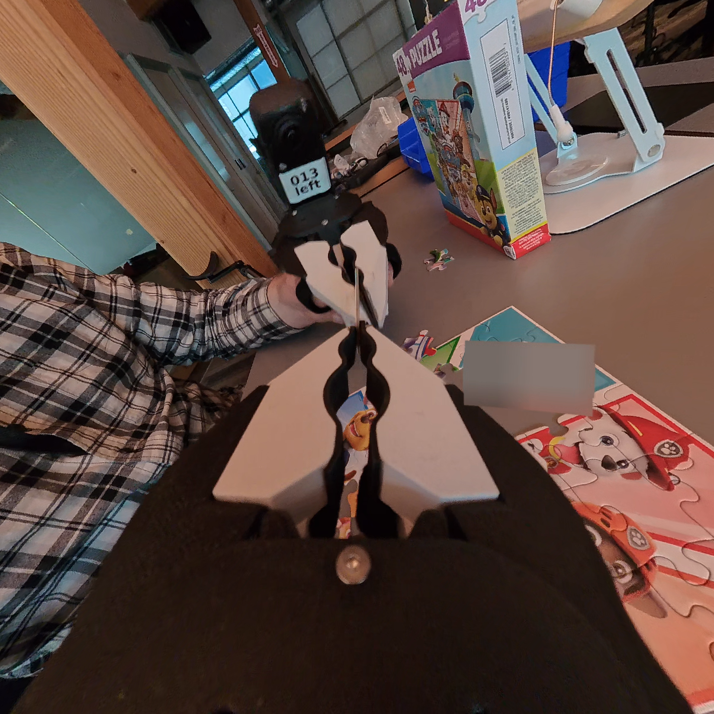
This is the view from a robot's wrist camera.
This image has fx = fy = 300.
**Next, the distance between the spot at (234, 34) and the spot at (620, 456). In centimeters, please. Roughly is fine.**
699

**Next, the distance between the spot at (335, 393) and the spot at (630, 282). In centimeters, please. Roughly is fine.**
27

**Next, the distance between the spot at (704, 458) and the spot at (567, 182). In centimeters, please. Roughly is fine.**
34

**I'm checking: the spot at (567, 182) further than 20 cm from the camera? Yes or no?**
Yes

